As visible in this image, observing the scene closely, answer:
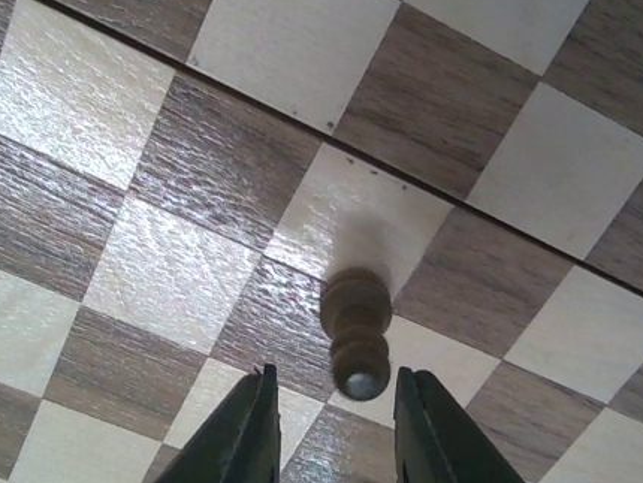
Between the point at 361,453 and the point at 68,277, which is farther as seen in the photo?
the point at 361,453

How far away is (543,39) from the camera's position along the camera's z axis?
10.6 cm

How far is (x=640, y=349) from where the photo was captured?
137mm

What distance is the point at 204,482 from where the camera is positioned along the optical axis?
0.062 m

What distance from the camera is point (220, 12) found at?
0.103 meters

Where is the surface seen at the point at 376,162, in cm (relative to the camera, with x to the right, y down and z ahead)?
(1.1, -1.6, 11.6)

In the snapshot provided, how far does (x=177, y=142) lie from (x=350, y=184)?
0.035 metres

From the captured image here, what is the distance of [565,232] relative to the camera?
123 millimetres

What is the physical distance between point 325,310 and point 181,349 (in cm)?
3.5

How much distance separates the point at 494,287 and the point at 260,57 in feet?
0.229

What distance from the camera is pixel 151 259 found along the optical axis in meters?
0.125

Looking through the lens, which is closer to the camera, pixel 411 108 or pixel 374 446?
pixel 411 108

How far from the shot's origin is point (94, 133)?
0.369ft

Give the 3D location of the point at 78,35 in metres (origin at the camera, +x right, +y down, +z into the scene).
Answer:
(-0.045, -0.038, 0.104)

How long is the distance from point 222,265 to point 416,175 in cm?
4.5

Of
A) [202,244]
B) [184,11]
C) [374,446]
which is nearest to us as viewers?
[184,11]

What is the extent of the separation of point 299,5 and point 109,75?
3.8 centimetres

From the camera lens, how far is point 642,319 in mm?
133

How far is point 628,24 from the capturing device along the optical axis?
10.5cm

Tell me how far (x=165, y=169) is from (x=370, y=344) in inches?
2.08

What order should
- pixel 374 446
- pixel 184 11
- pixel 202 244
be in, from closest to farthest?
pixel 184 11
pixel 202 244
pixel 374 446

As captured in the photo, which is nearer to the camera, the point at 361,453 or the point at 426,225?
the point at 426,225

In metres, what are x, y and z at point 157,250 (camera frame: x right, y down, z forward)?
(-0.034, 0.002, 0.124)
